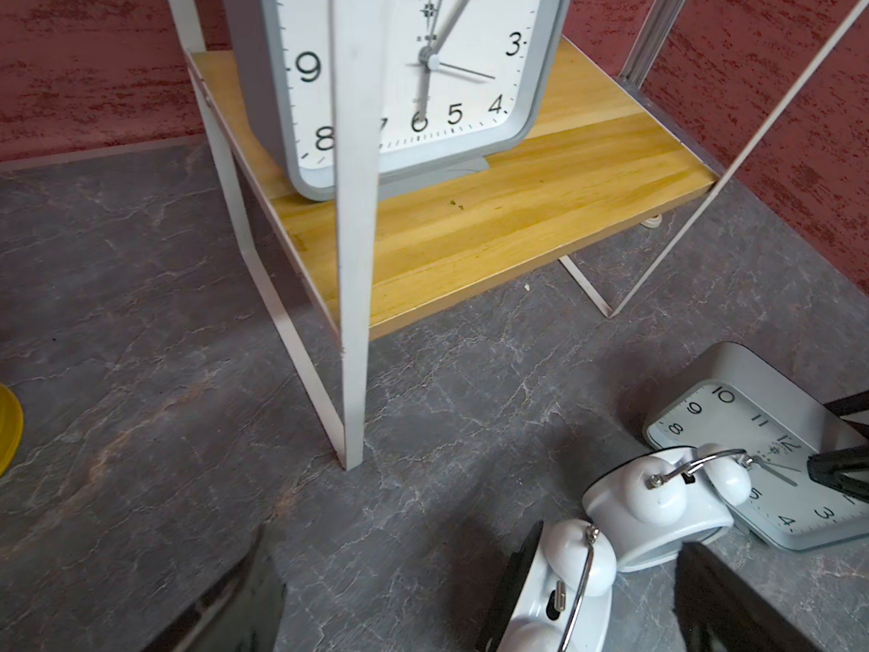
[request] Which way, left or right, should the grey casing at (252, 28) be pushed, as seen from the camera, to bring it to the middle of the picture?
[reply] Right
[request] Which side of the grey casing is its near side to the gripper, left or right, as the camera sees it?
[reply] Right
[request] In the picture, is moving to the grey clock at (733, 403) from the centre a move towards or away from the left edge?
[reply] Away from
[request] Seen through the front of a slide of this image, which side holds the grey clock, right or left?
[reply] Right
[request] In a Cartesian frame with y pointing up over the image, would subtracting the y of the grey clock from the y of the grey casing give a negative or positive number?
[reply] Positive
[request] Suppose someone insists the grey casing is not farther from the camera than the grey clock. Are they wrong or right?
[reply] Right
